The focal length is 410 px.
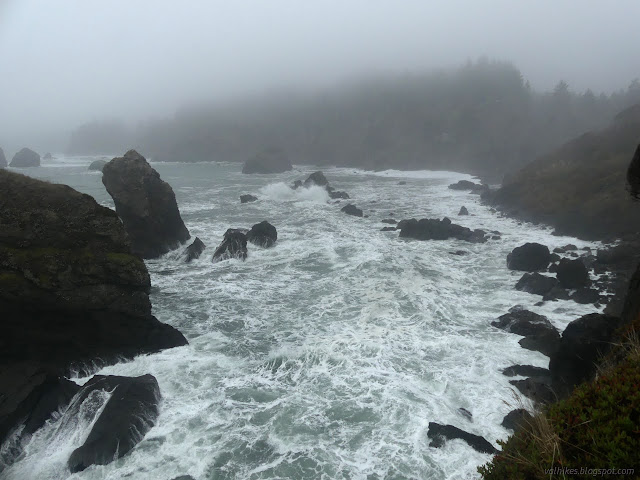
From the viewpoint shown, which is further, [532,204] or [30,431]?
[532,204]

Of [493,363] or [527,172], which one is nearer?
[493,363]

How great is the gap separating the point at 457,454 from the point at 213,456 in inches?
269

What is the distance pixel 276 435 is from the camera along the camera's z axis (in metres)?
12.4

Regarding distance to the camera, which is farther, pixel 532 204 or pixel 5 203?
pixel 532 204

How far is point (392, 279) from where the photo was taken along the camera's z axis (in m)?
25.2

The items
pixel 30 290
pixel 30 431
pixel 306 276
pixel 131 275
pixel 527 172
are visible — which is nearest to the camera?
pixel 30 431

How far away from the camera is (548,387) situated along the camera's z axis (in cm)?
1307

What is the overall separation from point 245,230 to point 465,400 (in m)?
27.3

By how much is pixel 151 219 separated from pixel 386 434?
23.8m

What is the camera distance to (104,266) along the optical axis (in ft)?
55.2

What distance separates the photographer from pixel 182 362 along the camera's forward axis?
16.2 m

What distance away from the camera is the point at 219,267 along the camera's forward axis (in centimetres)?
2827

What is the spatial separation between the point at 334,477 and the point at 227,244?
70.2 ft

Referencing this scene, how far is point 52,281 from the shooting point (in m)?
15.2

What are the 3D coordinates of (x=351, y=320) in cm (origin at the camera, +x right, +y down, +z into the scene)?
(151, 386, 1973)

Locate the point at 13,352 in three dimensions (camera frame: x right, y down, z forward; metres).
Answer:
(-10.37, 3.81, 13.94)

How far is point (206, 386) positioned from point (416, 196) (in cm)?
5300

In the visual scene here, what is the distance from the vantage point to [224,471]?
11.1 meters

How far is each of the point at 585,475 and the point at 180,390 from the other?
1262 cm

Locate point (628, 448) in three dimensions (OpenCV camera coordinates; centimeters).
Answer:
(383, 259, 512)

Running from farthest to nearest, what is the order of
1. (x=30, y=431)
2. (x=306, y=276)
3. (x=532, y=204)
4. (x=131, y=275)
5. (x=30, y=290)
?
1. (x=532, y=204)
2. (x=306, y=276)
3. (x=131, y=275)
4. (x=30, y=290)
5. (x=30, y=431)

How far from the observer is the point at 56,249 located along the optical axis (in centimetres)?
1619
